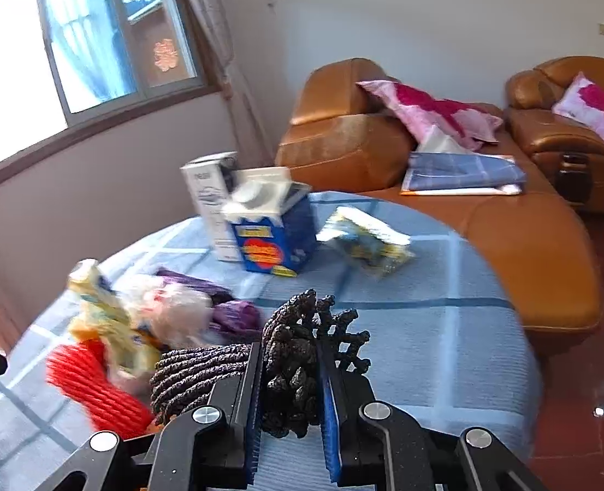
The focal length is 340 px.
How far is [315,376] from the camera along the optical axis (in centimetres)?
10.6

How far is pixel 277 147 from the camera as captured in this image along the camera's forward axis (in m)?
2.737

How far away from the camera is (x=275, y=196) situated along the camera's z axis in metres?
0.342

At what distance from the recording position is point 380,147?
3.791 feet

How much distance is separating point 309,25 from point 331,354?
2707 millimetres

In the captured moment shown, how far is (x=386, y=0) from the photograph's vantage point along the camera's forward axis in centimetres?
191.4

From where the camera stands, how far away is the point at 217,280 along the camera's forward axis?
39.2 cm

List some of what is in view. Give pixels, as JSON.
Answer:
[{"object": "dark foam net", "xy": [197, 372]}]

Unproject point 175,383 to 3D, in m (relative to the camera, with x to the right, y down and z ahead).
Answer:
(-0.054, 0.059, 0.129)

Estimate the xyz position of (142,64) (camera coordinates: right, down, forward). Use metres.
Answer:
(-0.989, -1.170, 1.740)

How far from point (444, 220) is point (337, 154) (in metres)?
0.460

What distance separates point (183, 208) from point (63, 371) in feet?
6.361

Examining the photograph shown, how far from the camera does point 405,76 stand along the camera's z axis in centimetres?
217.0

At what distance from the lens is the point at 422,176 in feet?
3.402

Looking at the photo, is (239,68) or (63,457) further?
(239,68)

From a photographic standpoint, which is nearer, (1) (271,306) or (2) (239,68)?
(1) (271,306)

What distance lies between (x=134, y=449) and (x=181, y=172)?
84.51 inches

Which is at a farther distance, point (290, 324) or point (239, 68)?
point (239, 68)
